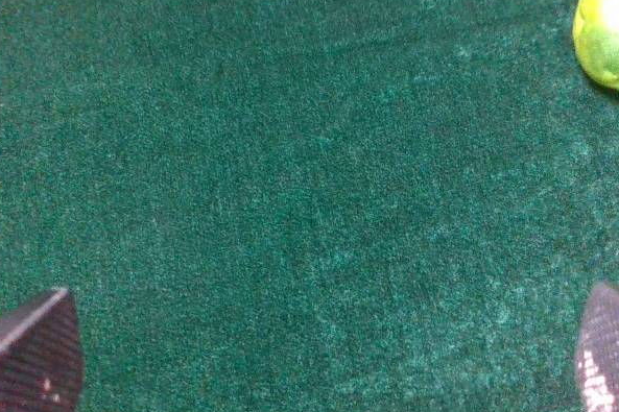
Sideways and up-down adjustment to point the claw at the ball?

right by 17.7 cm, up by 1.3 cm

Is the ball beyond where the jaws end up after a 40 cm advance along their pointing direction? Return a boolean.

false

